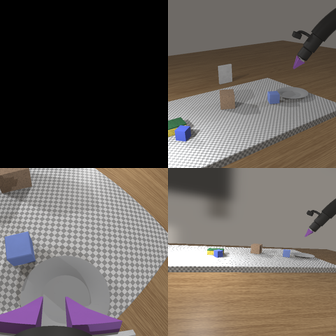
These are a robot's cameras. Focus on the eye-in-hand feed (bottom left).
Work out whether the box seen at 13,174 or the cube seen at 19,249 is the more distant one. box
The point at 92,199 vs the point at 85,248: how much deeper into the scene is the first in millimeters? 48
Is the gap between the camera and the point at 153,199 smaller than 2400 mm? yep
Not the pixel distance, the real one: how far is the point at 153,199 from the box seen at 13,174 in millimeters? 1352
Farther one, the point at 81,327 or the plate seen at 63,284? plate seen at 63,284
